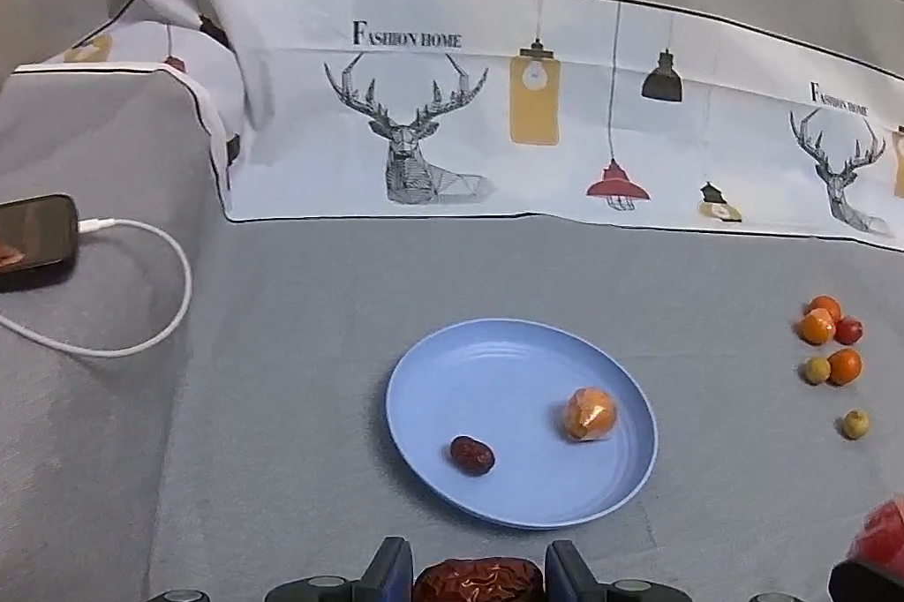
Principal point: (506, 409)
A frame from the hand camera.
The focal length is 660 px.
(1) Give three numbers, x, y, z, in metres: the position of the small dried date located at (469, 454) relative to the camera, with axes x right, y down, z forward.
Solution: (-0.010, 0.040, 0.442)
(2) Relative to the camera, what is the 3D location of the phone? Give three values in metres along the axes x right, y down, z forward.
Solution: (-0.259, -0.085, 0.296)
